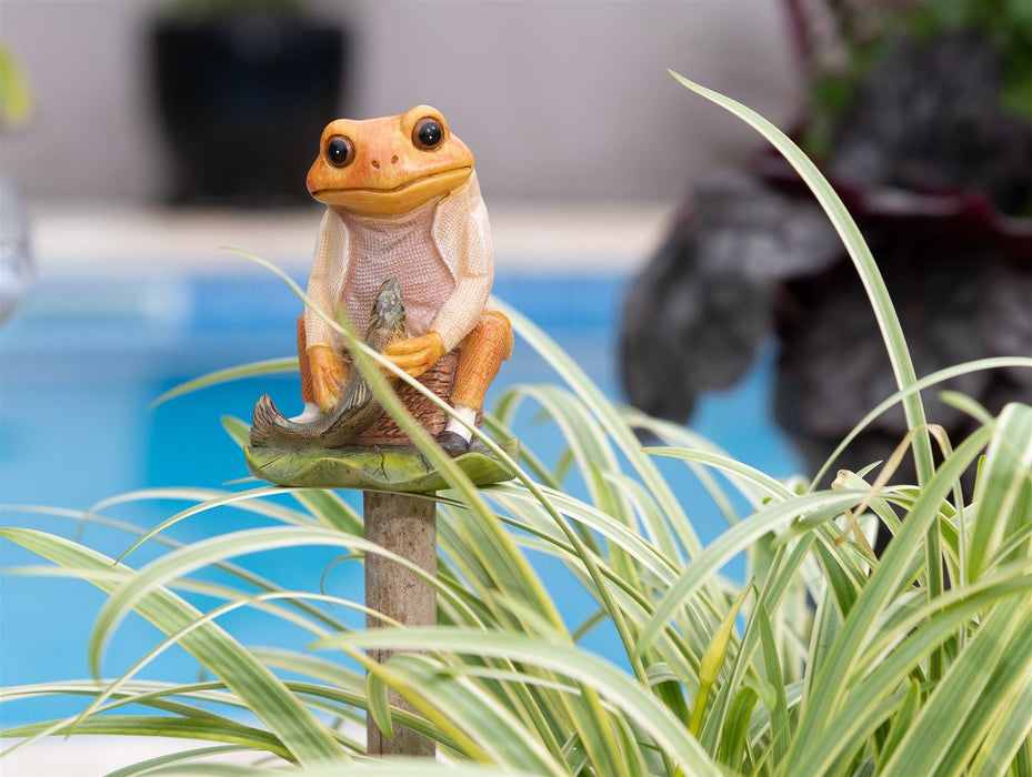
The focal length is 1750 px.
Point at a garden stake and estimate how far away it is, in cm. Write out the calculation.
Position in the image: (419, 328)
Edges: (379, 754), (401, 114)
Size in pixels = sqrt((401 - 379)^2 + (754 - 114)^2) = 640 px
Real size: about 18.6 cm
Depth = focal length * real size / size in pixels = 1750 * 18.6 / 640 = 50.9 cm
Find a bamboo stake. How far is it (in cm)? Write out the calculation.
Position in the image: (399, 594)
Edges: (399, 494), (399, 754)
Size in pixels = 754 - 494 = 260 px
Real size: about 7.7 cm
Depth = focal length * real size / size in pixels = 1750 * 7.7 / 260 = 51.8 cm
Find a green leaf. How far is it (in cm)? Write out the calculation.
Position in the image: (858, 260)
Edges: (671, 70), (931, 473)
Size in pixels = sqrt((931 - 671)^2 + (473 - 70)^2) = 480 px
Real size: about 14.5 cm
Depth = focal length * real size / size in pixels = 1750 * 14.5 / 480 = 52.9 cm
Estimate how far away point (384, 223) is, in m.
0.510
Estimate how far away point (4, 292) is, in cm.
70.3
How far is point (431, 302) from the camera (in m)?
0.514
